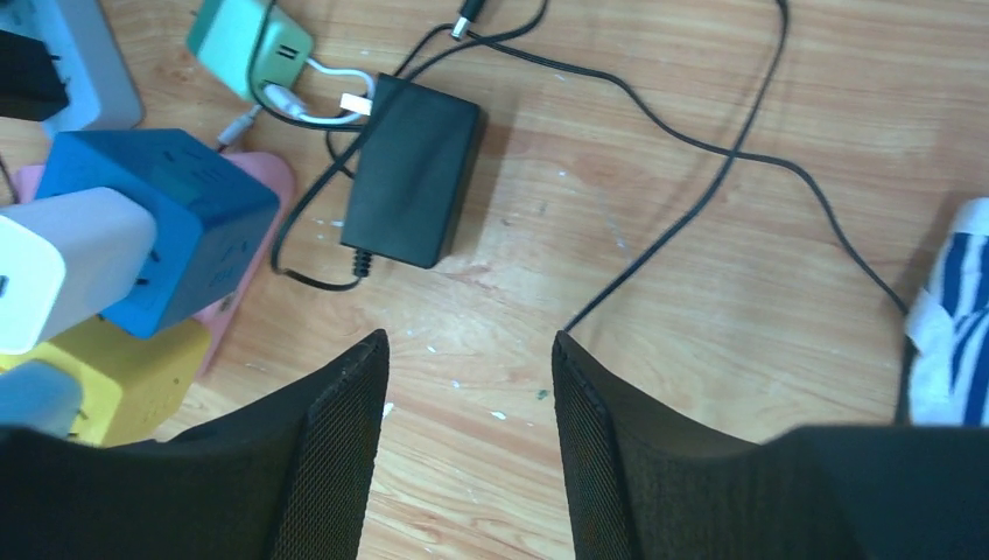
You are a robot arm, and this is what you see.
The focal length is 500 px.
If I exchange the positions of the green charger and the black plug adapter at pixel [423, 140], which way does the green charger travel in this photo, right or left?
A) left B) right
B)
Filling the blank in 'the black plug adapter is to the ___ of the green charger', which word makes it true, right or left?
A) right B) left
A)
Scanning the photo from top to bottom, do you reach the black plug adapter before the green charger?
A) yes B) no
B)
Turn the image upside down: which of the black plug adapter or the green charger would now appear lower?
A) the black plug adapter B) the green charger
B)
